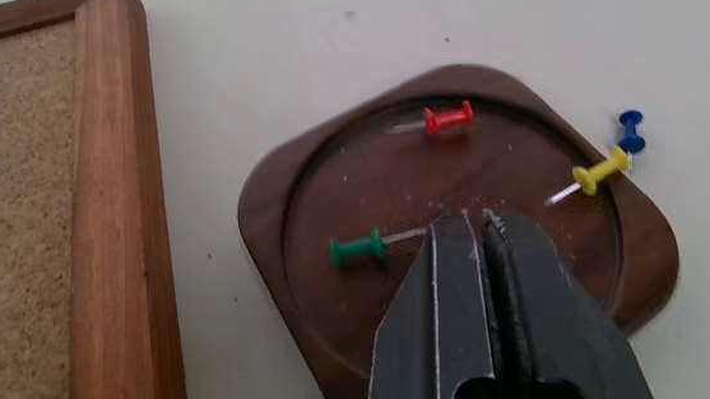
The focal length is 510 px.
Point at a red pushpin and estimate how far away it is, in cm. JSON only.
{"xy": [435, 121], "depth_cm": 14.9}
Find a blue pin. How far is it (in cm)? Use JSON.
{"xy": [631, 143], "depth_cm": 14.8}
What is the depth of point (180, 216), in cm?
14.3
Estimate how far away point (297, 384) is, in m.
0.116
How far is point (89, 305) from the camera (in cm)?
11.6
